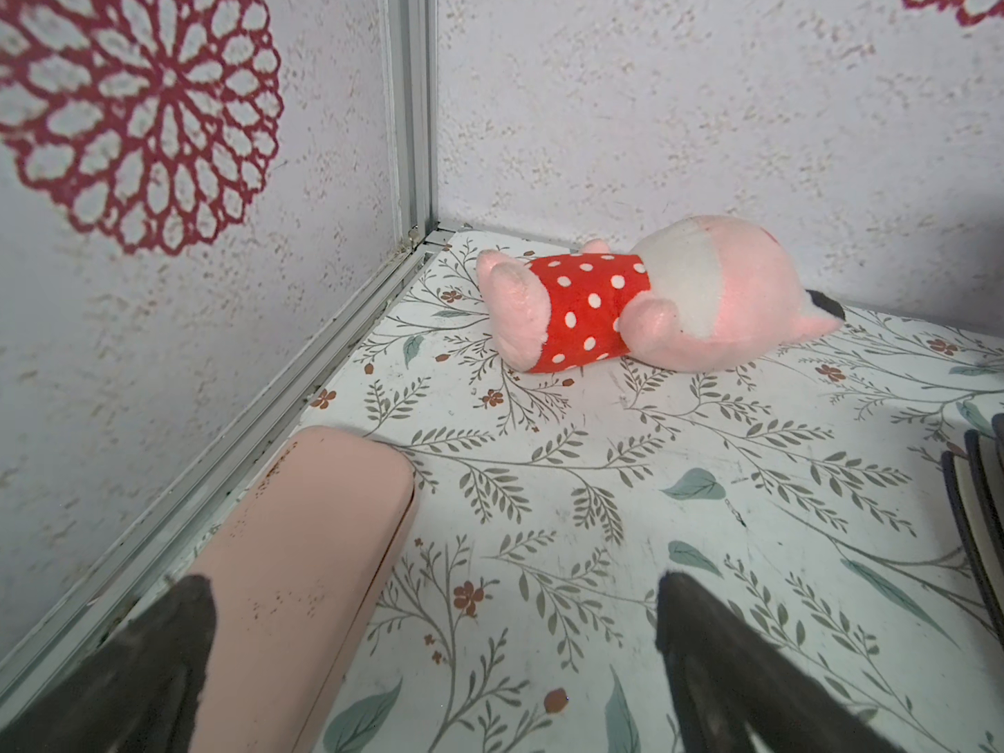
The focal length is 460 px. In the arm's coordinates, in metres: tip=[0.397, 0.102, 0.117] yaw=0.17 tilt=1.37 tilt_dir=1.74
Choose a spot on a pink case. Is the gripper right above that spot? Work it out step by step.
Pink case: pixel (304, 554)
Going straight down, the gripper lands: below the picture
Error right in the picture ≈ -0.056 m
Error up in the picture ≈ 0.054 m
Picture right, in the arm's axes = (cos(yaw), sin(yaw)) = (cos(0.17), sin(0.17)) = (0.986, 0.169)
Picture up, in the arm's axes = (-sin(yaw), cos(yaw)) = (-0.169, 0.986)
Move = error right × picture right + error up × picture up = -0.056 × (0.986, 0.169) + 0.054 × (-0.169, 0.986) = (-0.064, 0.044) m
Goal = tip + move = (0.397, 0.102) + (-0.064, 0.044) = (0.333, 0.146) m
Distance to move = √((-0.064)² + 0.044²) = 0.078 m
Lined up (within 0.02 m)? 0.078 ≥ 0.02, so no
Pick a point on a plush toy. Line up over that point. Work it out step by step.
Plush toy: pixel (643, 297)
Going straight down, the gripper lands: below the picture
Error right in the picture ≈ 0.117 m
Error up in the picture ≈ 0.173 m
Picture right, in the arm's axes = (cos(yaw), sin(yaw)) = (cos(0.17), sin(0.17)) = (0.986, 0.169)
Picture up, in the arm's axes = (-sin(yaw), cos(yaw)) = (-0.169, 0.986)
Move = error right × picture right + error up × picture up = 0.117 × (0.986, 0.169) + 0.173 × (-0.169, 0.986) = (0.086, 0.190) m
Goal = tip + move = (0.397, 0.102) + (0.086, 0.190) = (0.483, 0.292) m
Distance to move = √(0.086² + 0.190²) = 0.209 m
Lined up to begin with (within 0.02 m)? 0.209 ≥ 0.02, so no
